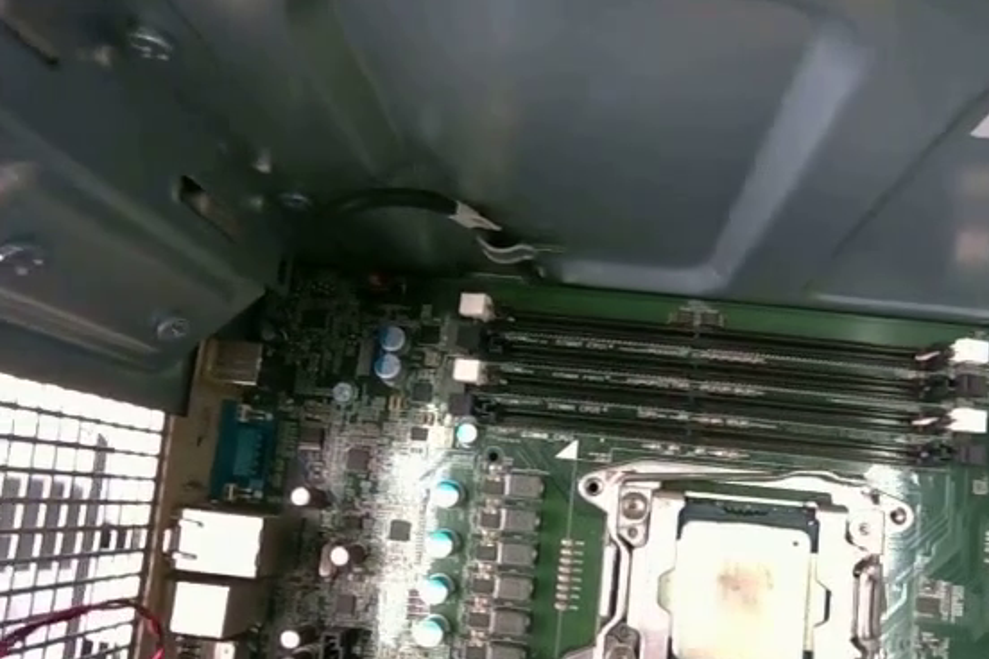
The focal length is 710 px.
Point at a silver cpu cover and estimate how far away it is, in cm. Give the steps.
Position in the image: (742, 581)
Edges: (602, 585), (881, 605)
Apparent size = sqrt((881 - 602)^2 + (605 - 585)^2) = 280 px
True size: about 8.3 cm
Depth = focal length * true size / apparent size = 710 * 8.3 / 280 = 21.0 cm
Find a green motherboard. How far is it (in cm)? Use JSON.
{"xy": [448, 432], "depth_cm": 22.4}
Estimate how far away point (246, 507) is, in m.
0.211
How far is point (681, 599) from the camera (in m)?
0.210
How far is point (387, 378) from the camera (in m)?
0.219
